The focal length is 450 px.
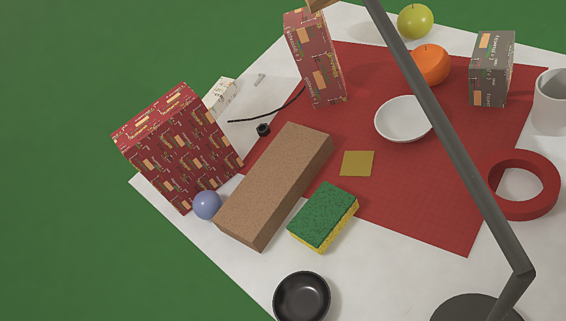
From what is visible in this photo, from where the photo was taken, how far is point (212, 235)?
2.723ft

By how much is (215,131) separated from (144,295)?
1046mm

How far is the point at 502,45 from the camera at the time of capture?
0.75 metres

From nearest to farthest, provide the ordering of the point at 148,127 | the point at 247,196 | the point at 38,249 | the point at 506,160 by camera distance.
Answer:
the point at 506,160 < the point at 148,127 < the point at 247,196 < the point at 38,249

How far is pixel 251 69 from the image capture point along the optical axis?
3.592 ft

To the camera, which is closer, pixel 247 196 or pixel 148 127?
pixel 148 127

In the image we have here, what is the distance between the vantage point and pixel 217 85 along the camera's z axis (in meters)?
1.04

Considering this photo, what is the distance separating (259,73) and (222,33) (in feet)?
5.12

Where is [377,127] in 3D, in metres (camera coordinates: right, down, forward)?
(0.171, -0.060, 0.813)

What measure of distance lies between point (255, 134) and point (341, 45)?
293 millimetres

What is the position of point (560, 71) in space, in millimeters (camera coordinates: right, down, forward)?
(431, -138, 697)

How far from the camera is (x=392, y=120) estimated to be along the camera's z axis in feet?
2.76

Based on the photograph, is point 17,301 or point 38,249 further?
point 38,249

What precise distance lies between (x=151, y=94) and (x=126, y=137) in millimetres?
1715

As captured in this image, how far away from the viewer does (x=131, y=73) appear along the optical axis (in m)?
2.58

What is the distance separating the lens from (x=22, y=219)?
2.12m

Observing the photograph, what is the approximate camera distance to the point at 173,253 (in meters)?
1.69

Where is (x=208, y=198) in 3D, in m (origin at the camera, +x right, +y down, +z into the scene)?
(-0.135, 0.070, 0.816)

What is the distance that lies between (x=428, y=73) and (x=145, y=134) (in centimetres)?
51.0

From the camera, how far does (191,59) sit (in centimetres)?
245.6

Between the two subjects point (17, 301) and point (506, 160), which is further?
point (17, 301)

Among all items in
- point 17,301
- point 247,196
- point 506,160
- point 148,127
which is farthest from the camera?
point 17,301

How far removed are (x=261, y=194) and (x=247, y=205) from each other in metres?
0.03
